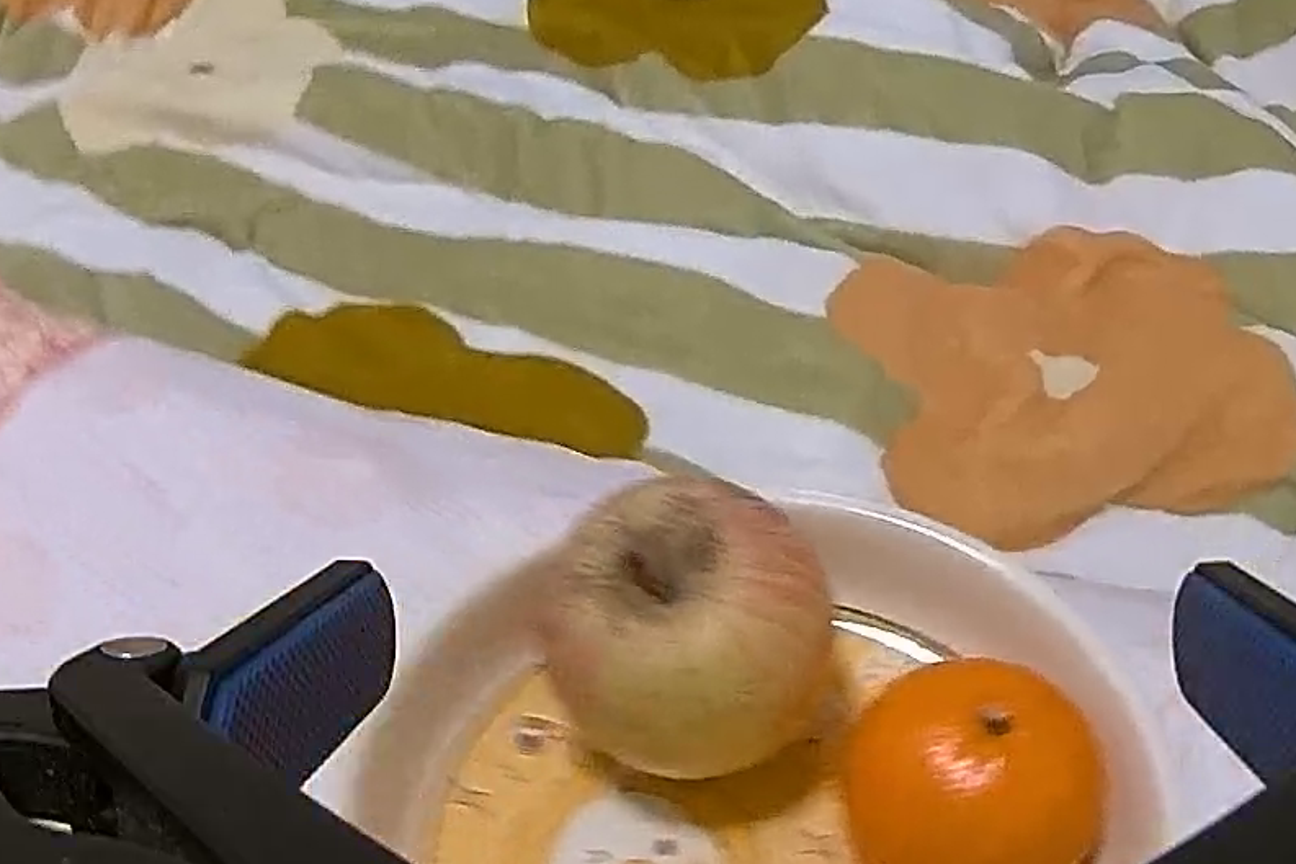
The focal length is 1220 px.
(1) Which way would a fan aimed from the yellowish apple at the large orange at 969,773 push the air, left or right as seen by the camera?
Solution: right
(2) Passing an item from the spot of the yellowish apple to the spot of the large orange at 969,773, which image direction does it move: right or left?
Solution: right
